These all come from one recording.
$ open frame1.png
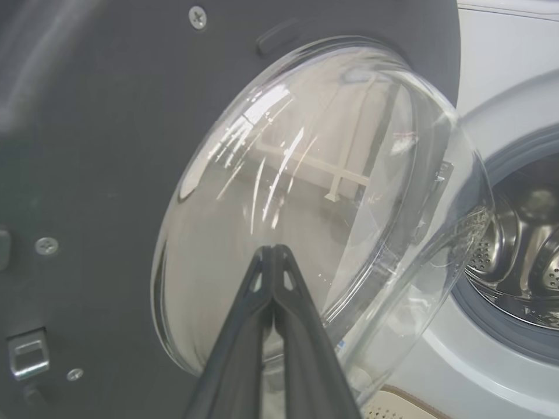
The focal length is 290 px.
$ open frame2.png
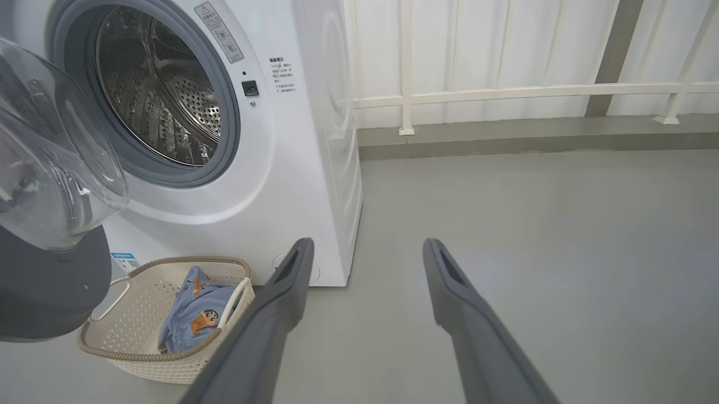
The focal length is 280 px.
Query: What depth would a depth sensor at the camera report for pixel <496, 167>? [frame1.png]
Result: About 34.9 centimetres.
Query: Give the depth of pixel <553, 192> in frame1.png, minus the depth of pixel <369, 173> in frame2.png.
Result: -78.2 centimetres.
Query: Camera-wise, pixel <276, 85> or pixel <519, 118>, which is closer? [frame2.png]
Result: Pixel <276, 85>.
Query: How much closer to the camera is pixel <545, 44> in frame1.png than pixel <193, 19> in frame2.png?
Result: 6.8 centimetres.
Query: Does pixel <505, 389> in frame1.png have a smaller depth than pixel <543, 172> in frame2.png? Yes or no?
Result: Yes.
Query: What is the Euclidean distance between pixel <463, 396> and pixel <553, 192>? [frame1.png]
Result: About 33.5 centimetres.
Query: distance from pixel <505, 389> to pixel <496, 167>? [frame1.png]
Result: About 32.6 centimetres.
